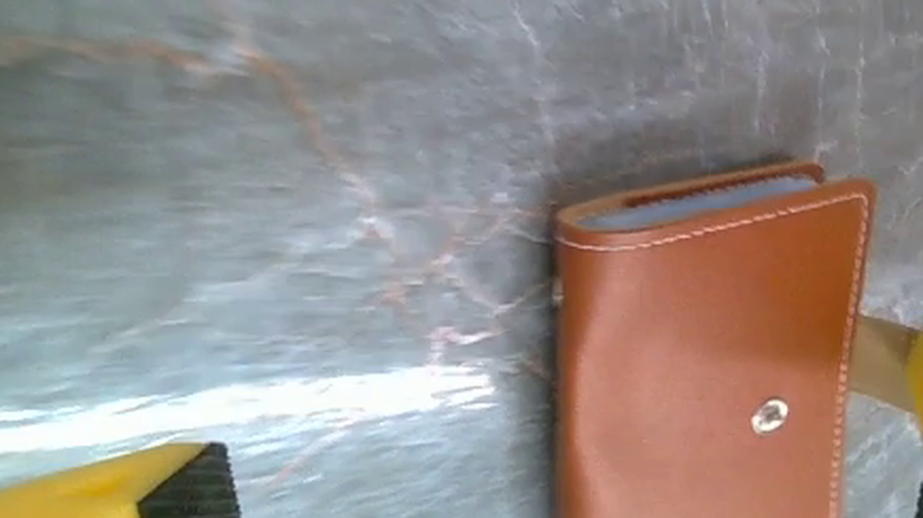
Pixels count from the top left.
Check whether the metal snap at 771,417 lies right of the TCP. Return a boolean.
true
How much more forward travel do the fingers need to be level with the metal snap at 771,417?
3.1 inches.
Which way is the card holder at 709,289 from the fingertips, left or right, and how far?
Estimate: 1.1 inches right.
In the direction the fingers point, how far is the card holder ahead of the jaws?
Still 2.8 inches.
